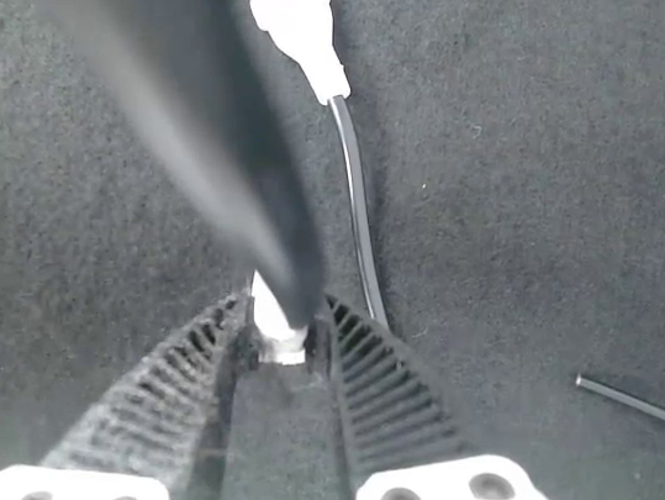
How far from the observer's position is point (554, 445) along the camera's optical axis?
0.176m

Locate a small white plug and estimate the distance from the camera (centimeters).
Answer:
[279,338], 11.8 centimeters

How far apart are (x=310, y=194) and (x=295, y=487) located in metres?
0.091

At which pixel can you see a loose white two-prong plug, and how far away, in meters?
(296, 17), 0.170 meters

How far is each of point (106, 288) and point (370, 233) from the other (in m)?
0.085

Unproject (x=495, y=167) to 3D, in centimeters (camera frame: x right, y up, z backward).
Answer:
(4.9, 2.5, -17.2)

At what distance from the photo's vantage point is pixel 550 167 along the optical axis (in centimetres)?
17.2

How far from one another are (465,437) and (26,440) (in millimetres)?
153

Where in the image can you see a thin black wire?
[639,405]

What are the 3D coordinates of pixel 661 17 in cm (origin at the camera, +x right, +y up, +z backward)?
(9.8, 7.0, -17.0)

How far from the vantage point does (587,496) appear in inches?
6.93

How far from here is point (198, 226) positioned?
174 millimetres

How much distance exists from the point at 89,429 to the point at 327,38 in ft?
0.427

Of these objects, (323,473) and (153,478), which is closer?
(153,478)

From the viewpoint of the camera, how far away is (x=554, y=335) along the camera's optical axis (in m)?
0.174

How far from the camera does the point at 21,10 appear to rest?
0.565 ft

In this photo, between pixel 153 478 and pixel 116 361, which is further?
pixel 116 361

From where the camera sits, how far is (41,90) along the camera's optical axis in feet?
0.568

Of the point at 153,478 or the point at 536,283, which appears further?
the point at 536,283

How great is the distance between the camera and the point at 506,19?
170 mm
